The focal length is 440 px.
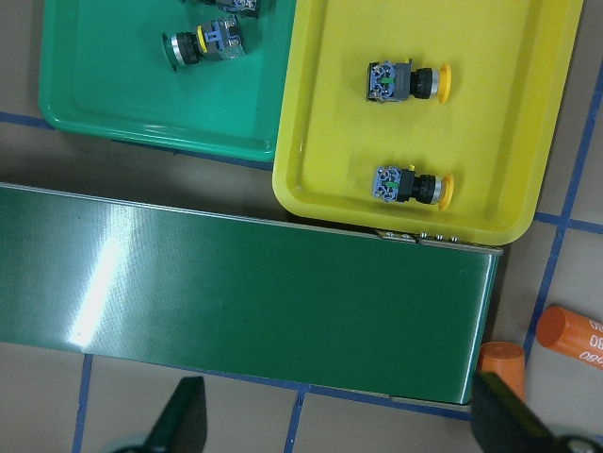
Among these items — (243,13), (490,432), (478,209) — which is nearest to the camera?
(490,432)

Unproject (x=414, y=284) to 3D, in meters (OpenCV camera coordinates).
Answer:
(0.100, 0.057, 0.408)

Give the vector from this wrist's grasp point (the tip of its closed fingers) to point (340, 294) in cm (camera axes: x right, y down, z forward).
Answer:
(2.1, 0.7, 24.9)

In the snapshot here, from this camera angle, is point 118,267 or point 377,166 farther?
point 377,166

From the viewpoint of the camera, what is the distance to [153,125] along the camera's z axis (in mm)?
451

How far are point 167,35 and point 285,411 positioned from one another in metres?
0.426

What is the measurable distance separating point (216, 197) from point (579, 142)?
1.267 feet

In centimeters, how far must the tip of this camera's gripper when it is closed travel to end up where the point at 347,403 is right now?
36.8

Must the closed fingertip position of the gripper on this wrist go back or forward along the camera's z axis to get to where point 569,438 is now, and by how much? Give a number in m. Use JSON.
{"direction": "back", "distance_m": 0.056}

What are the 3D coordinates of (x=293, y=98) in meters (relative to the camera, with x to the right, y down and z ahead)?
(-0.013, -0.121, 0.422)

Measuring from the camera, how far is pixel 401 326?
0.413m

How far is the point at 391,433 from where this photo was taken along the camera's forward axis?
0.502m

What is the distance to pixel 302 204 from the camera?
43.6 centimetres

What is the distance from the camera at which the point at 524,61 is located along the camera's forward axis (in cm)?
43.9

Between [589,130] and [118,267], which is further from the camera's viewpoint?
[589,130]

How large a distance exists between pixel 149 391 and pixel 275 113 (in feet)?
1.122

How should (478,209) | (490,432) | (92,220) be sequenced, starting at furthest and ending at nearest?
(478,209) → (92,220) → (490,432)

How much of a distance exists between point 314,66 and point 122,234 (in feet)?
0.815

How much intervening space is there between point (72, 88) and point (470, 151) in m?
0.417

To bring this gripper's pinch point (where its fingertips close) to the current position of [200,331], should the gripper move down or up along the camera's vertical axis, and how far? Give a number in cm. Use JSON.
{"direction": "down", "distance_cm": 4.3}

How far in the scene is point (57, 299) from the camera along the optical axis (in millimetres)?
409

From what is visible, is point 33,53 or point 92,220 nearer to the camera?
point 92,220

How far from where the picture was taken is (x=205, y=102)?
449 millimetres

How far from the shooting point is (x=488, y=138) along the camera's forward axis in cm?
45.2

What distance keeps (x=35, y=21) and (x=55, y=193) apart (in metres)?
0.190

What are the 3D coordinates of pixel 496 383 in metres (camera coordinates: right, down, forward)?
(0.058, 0.049, 0.134)

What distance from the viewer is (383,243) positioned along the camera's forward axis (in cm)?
40.2
